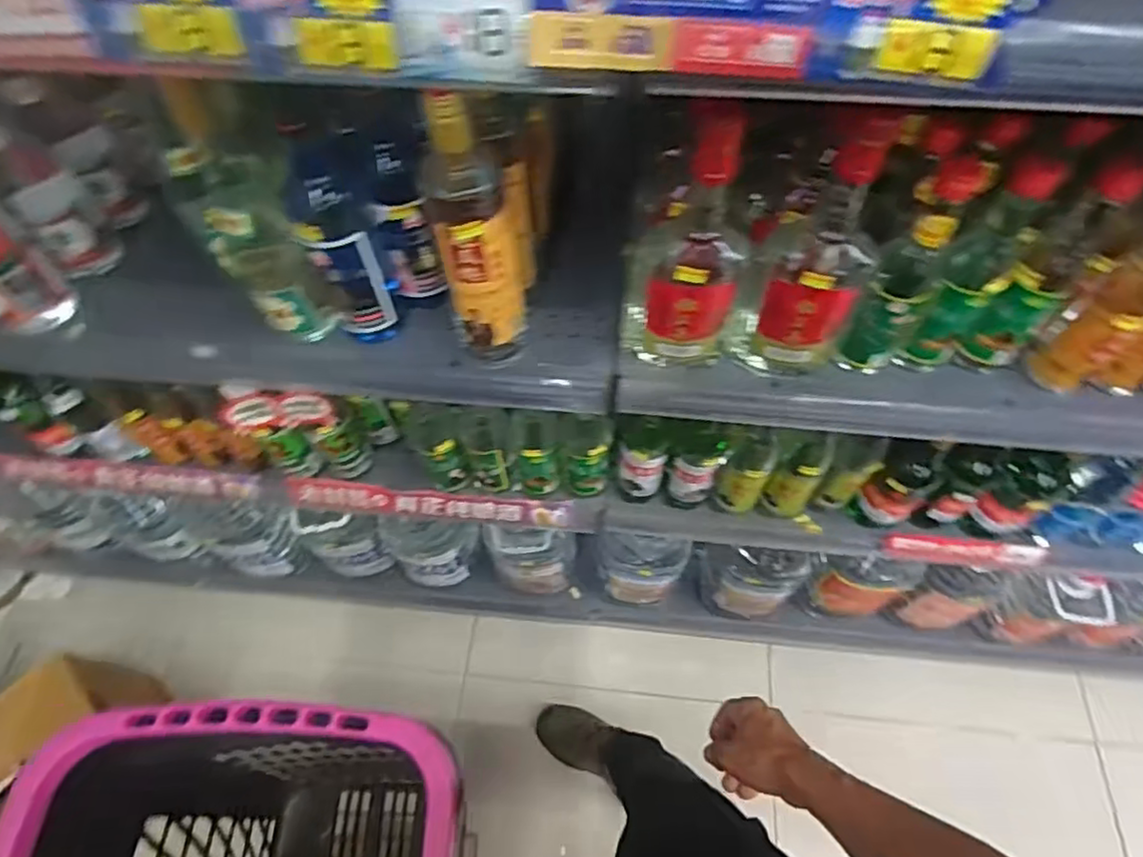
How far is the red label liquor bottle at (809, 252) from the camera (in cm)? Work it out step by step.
Endpoints: (886, 136), (768, 373)
Actual size ≈ 21.7 cm
Size in the image = √((886 - 768)² + (373 - 136)²) = 265 px
Focal length ≈ 640 px
Distance from the camera = focal length × actual size / size in the image = 640 × 21.7 / 265 = 52.4 cm
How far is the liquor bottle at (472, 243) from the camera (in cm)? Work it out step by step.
Endpoints: (436, 90), (506, 359)
Actual size ≈ 22.4 cm
Size in the image = √((506 - 436)² + (359 - 90)²) = 278 px
Distance from the camera = focal length × actual size / size in the image = 640 × 22.4 / 278 = 51.6 cm
